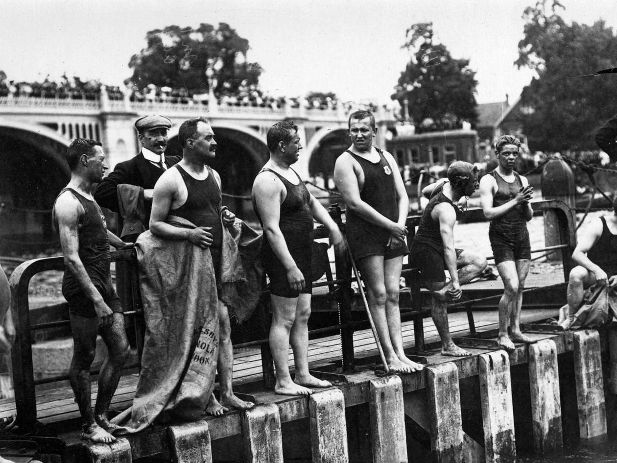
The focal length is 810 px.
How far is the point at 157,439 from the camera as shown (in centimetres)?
487

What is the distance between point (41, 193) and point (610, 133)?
3435 centimetres

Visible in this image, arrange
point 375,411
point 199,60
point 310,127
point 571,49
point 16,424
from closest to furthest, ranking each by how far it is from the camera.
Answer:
point 16,424 → point 375,411 → point 571,49 → point 199,60 → point 310,127

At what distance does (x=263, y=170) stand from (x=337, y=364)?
81.9 inches

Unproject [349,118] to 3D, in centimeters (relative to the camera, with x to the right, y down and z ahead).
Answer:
(31, -84, 604)

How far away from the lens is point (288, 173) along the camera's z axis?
18.7 feet

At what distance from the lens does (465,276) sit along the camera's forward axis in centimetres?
694

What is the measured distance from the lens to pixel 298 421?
6.74 meters

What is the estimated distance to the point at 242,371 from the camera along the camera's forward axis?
22.3ft

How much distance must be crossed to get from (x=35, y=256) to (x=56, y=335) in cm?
1045

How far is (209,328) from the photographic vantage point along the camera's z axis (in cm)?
514

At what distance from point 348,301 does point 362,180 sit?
1.01 metres

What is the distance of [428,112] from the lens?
58.9 meters

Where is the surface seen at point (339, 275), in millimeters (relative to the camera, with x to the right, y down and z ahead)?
(247, 350, 6424)

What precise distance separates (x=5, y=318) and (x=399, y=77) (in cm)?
5076

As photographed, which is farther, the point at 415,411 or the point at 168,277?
the point at 415,411

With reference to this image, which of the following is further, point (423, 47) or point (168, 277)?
point (423, 47)

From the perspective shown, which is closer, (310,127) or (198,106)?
(198,106)

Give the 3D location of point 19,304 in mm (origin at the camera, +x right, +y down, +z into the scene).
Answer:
(-1763, 446, 4967)

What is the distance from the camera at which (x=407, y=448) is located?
6976 mm

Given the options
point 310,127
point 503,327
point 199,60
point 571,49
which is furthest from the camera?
point 310,127

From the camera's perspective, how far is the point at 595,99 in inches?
1424

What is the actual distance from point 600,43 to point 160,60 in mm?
19854
